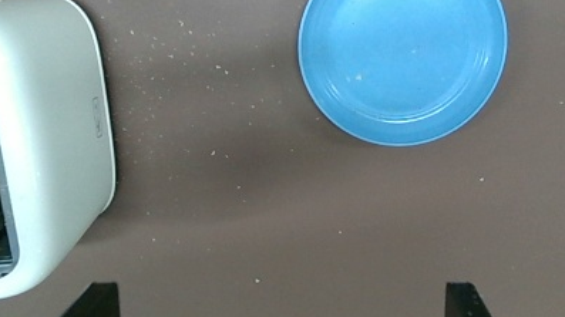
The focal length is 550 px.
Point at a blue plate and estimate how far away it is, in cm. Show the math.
Pixel: (404, 26)
Opposite edges: (299, 43), (505, 43)
Size in pixels = 505 - 299 = 206 px
Actual size ~ 19.8 cm
Depth = focal length * actual size / size in pixels = 550 * 19.8 / 206 = 52.9 cm
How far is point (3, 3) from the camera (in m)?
0.429
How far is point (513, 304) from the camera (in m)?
0.624
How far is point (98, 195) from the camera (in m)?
0.511
